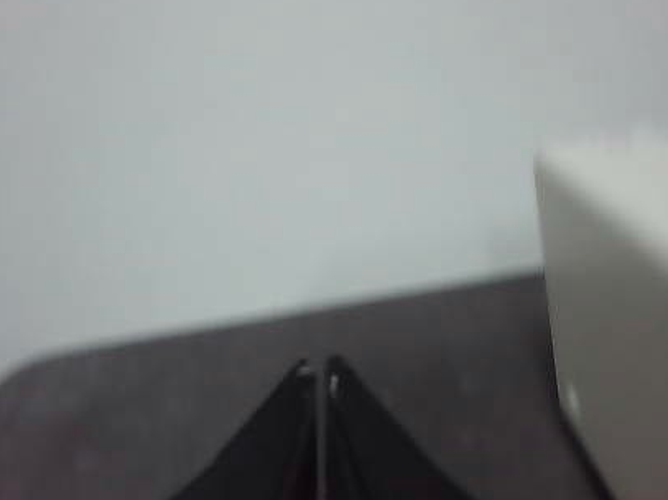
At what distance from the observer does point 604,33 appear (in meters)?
0.718

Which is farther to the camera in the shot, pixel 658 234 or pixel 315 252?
pixel 315 252

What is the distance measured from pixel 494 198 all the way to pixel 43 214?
1.499ft

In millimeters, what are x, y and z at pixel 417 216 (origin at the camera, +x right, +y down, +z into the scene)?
(86, -35, 770)

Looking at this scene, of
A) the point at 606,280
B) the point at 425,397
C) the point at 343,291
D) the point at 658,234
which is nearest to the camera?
the point at 658,234

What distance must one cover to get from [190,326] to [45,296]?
0.151m

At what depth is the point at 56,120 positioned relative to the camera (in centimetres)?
71.5

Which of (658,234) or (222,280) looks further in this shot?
(222,280)

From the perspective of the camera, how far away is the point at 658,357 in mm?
297

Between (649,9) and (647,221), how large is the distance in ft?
1.645

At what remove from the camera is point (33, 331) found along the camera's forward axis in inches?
31.02

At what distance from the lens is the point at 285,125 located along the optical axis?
2.394 feet

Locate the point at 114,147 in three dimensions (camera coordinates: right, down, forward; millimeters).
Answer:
(-216, -101, 727)

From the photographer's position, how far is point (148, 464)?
0.580 meters

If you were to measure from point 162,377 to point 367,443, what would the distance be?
65.1cm

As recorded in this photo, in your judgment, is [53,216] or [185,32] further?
[53,216]

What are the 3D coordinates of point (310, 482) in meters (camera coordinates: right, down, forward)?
(-0.003, 0.031, 0.102)

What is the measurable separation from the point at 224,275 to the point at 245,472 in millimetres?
702

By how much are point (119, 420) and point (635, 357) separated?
1.526 feet

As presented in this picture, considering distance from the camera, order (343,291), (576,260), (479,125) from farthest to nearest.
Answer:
(343,291), (479,125), (576,260)

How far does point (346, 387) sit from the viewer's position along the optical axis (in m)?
0.107

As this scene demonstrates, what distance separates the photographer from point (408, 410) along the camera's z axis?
1.917 feet

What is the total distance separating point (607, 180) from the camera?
35.5cm
